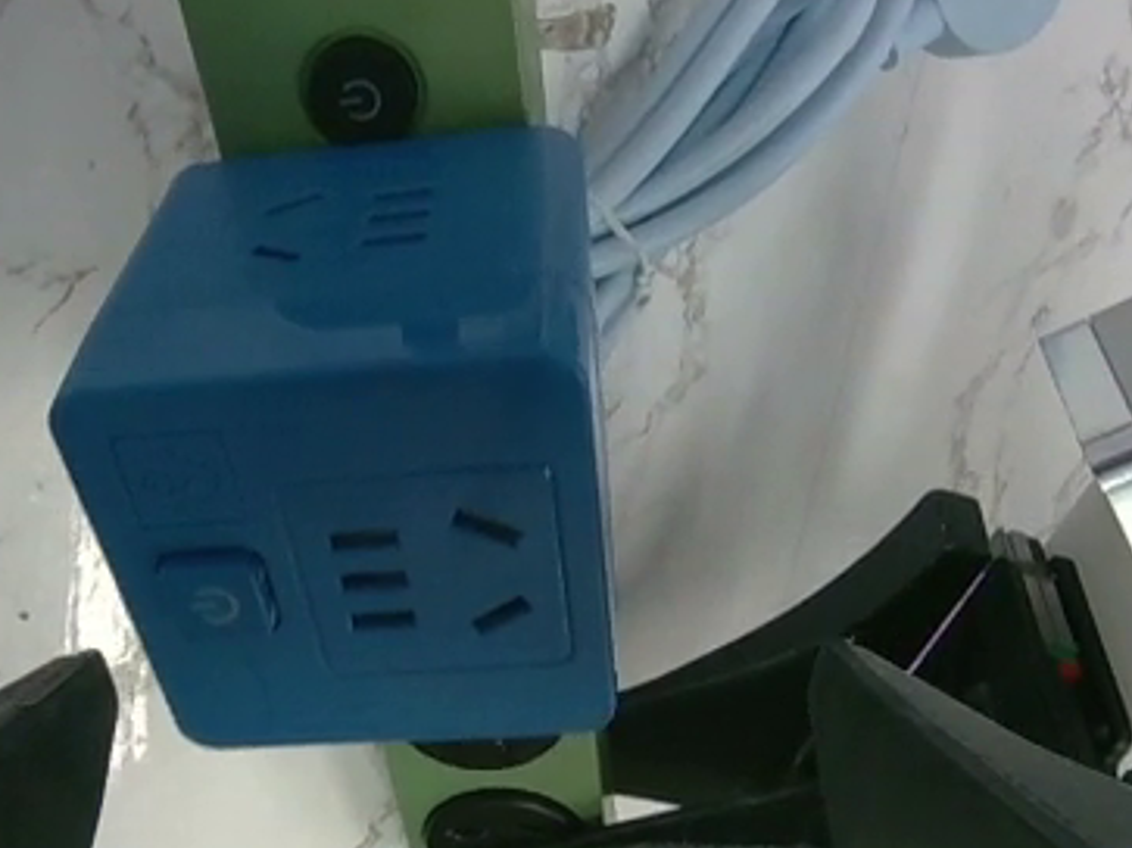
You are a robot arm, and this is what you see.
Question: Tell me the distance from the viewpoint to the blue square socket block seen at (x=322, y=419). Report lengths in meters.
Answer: 0.127 m

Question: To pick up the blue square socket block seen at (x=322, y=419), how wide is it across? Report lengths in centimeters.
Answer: 5.7 cm

